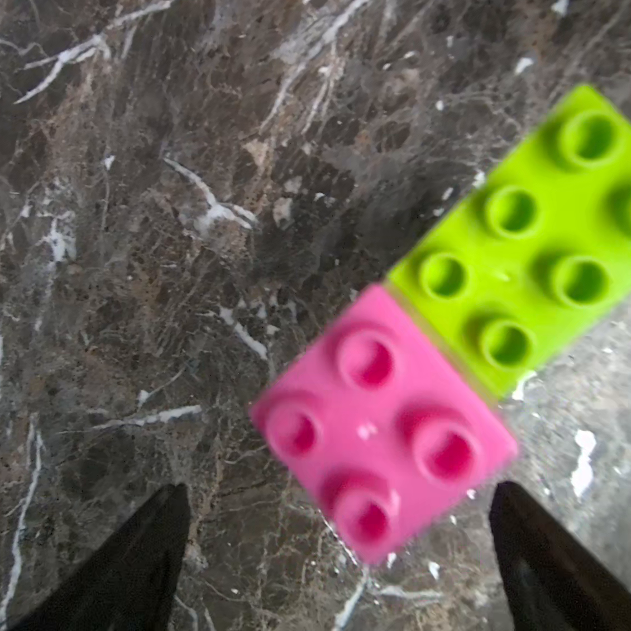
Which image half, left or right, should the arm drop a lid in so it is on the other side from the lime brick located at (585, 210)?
Left
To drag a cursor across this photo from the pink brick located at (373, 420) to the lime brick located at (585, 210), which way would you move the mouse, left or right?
Right
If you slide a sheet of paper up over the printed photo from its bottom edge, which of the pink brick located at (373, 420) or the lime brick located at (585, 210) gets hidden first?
The pink brick
